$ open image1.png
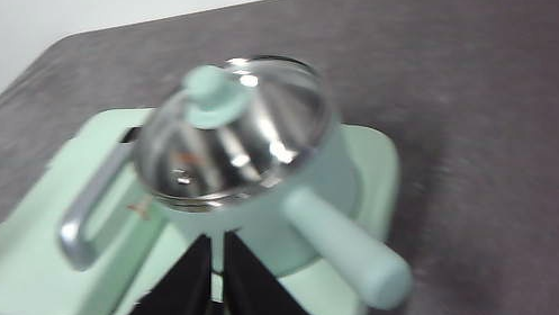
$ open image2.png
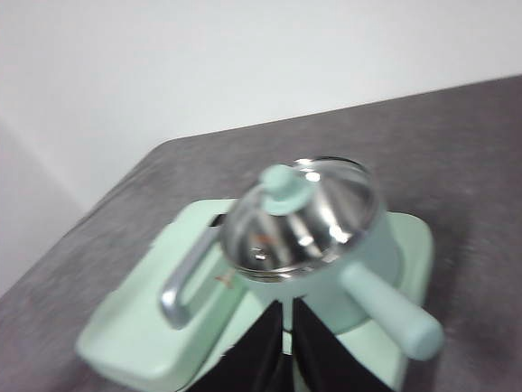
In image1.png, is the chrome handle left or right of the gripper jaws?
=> left
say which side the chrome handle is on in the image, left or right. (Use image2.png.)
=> left
